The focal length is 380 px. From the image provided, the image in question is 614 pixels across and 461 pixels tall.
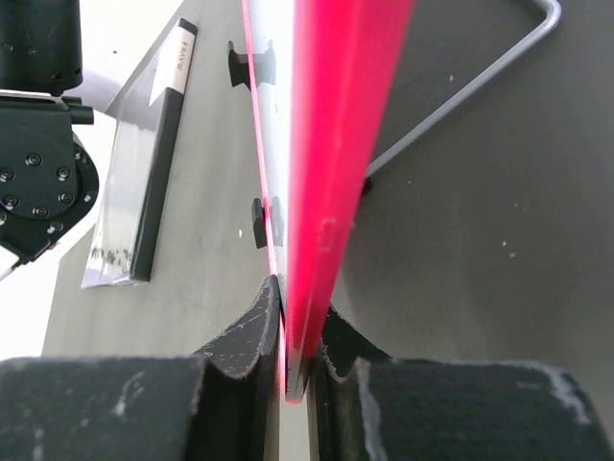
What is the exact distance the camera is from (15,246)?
199 mm

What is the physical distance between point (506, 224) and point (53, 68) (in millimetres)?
231

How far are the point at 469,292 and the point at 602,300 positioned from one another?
4.2 cm

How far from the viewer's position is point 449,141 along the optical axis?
0.551 feet

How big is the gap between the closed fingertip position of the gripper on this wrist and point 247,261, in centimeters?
11.8

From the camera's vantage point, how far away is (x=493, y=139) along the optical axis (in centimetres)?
15.3

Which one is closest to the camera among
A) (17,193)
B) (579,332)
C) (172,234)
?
(579,332)

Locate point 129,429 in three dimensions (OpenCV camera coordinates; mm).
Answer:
(-15, 16, 31)

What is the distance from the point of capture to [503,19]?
162 millimetres

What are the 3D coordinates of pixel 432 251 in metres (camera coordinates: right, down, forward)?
(0.054, 0.008, 0.162)

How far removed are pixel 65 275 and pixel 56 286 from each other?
0.196ft

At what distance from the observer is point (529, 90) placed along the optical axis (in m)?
0.147

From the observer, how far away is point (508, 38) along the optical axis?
0.158m

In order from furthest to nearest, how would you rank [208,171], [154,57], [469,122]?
[154,57] > [208,171] > [469,122]

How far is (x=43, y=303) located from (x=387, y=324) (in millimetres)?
793

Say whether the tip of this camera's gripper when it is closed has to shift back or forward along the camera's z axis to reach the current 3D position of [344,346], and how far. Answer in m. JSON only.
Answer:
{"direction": "back", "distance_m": 0.066}

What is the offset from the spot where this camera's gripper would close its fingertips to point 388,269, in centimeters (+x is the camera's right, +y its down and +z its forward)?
(4.2, -0.3, 2.7)

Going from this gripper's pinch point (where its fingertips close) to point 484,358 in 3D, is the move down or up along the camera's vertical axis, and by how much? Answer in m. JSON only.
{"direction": "down", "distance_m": 0.026}

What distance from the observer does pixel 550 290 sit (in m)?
0.127

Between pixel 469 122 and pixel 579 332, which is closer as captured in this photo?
pixel 579 332

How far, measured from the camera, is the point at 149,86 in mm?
486

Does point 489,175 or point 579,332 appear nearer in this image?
point 579,332

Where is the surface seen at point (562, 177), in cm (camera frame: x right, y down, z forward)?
(9.1, -2.0, 13.2)

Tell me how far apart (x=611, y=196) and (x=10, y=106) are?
250mm

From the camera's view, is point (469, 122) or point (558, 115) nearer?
point (558, 115)

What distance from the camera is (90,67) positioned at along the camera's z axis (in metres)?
0.636

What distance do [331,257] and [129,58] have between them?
0.703 meters
